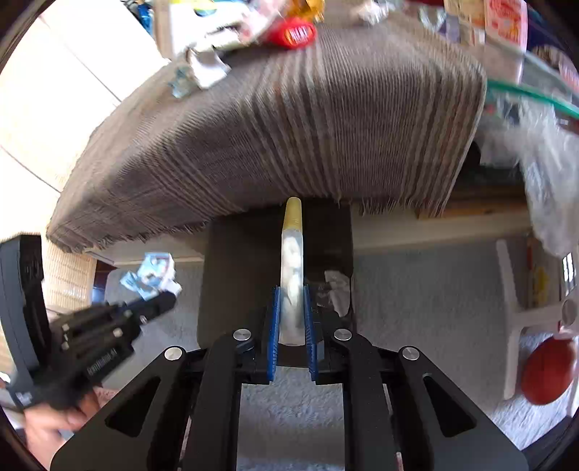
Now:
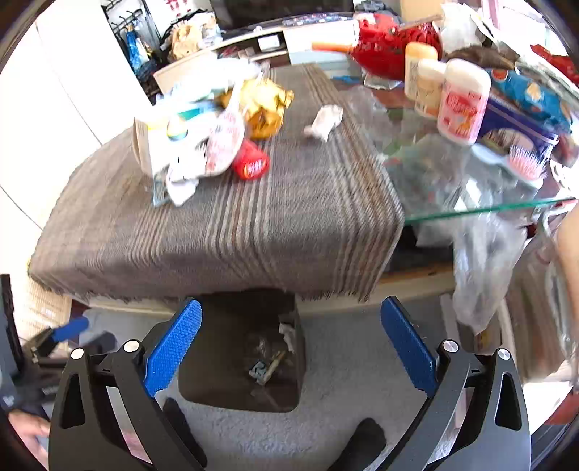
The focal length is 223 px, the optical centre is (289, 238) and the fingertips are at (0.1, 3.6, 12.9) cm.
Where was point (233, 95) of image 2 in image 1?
out of view
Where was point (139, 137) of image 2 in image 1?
[160, 14]
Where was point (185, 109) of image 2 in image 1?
out of view
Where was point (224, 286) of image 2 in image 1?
[260, 191]
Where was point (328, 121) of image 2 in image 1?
[375, 8]
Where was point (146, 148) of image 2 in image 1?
[168, 25]
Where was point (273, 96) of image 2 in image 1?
out of view
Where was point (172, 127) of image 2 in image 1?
[199, 3]
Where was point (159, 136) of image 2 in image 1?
[183, 10]
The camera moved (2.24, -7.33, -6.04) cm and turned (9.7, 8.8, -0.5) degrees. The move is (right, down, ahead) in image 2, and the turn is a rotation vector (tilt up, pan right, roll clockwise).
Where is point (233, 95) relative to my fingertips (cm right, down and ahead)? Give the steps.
Same point in image 1: out of view, so can't triangulate
Estimated depth ~ 18.2 cm
Right of the camera ~ -5.5 cm
Down from the camera ~ -14.0 cm
Offset = (right, down, depth) - fingertips = (-5.5, -14.0, 18.2) - (0.1, 3.6, 12.9) = (-5.6, -17.6, 5.3) cm
Between the fingers? no
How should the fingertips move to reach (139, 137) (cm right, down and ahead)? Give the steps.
Same point in image 1: (160, 14)
Lens distortion: too large to triangulate
Estimated depth ~ 15.9 cm
Right of the camera ~ -14.0 cm
Down from the camera ~ -9.5 cm
Offset = (right, down, depth) - fingertips = (-14.0, -9.5, 15.9) - (0.1, 3.6, 12.9) = (-14.1, -13.1, 3.0) cm
Between the fingers? no
